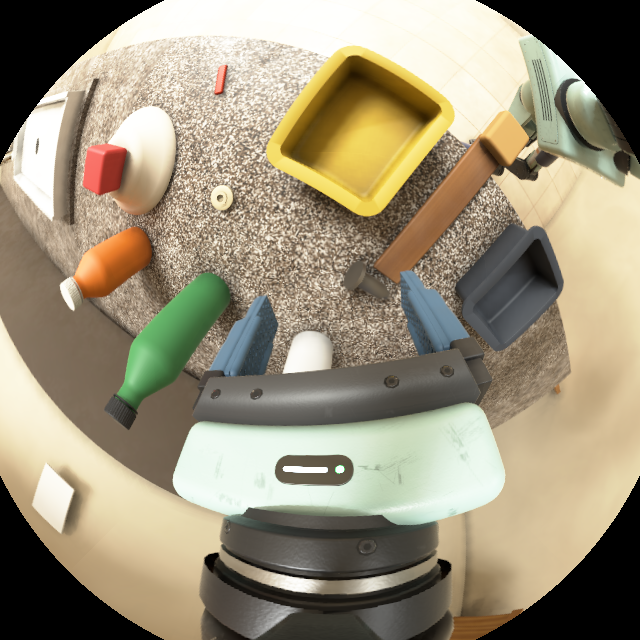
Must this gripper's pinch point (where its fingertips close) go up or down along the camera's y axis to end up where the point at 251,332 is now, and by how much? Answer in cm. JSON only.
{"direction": "down", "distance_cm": 2.2}

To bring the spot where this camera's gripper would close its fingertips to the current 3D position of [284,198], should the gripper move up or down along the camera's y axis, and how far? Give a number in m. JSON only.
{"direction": "up", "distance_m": 0.121}

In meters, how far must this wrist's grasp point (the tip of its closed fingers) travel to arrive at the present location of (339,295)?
0.130

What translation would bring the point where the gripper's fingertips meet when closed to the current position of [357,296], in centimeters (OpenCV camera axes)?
(3.9, -1.6, 12.6)

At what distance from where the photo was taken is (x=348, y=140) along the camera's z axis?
161 millimetres

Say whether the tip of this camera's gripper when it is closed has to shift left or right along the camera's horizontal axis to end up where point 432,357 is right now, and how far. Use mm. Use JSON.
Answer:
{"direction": "right", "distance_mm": 25}

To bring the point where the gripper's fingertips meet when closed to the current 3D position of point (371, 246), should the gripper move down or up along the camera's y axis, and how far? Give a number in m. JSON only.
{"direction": "up", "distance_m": 0.071}

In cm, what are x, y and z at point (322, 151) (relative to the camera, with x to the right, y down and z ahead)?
(0.3, -17.2, 17.2)

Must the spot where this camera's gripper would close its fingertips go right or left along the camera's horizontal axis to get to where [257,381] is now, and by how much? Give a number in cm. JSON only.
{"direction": "left", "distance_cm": 3.3}

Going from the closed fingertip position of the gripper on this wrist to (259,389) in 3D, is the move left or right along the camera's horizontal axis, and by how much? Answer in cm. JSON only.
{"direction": "left", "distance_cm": 3.1}

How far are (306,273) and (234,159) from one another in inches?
6.69

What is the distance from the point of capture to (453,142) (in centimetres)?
14.1

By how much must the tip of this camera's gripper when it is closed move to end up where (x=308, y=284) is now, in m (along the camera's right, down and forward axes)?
(-0.026, -0.032, 0.124)

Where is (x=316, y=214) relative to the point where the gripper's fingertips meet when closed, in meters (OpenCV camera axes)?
(-0.015, -0.103, 0.067)

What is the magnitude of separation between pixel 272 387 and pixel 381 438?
0.038 metres

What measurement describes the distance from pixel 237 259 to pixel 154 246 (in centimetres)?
16.1

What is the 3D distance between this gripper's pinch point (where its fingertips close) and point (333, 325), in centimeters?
16.2

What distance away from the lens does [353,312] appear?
29.4 centimetres

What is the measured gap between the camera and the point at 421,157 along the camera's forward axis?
0.131 metres

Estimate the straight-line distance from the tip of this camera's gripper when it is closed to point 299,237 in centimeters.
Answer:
12.4
